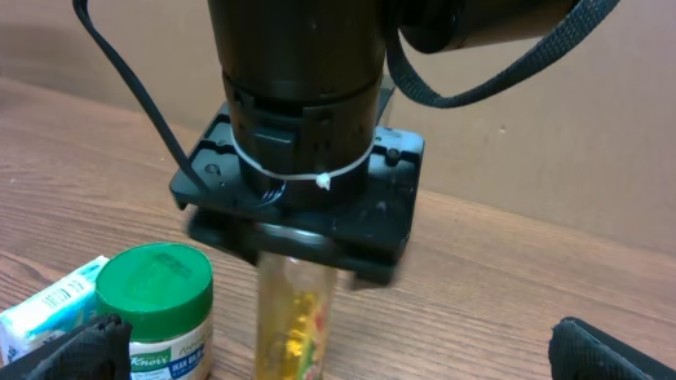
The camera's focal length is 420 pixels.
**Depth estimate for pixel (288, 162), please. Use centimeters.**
Looks like 14.6 cm.

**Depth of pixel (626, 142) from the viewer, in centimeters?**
Roughly 52.5 cm from the viewpoint.

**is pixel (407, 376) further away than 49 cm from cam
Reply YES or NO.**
NO

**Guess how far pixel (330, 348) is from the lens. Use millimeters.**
Estimated at 332 mm.

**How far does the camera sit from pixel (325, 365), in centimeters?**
Looks like 31.6 cm.

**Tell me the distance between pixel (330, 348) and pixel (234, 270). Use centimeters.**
Just about 12.4 cm.

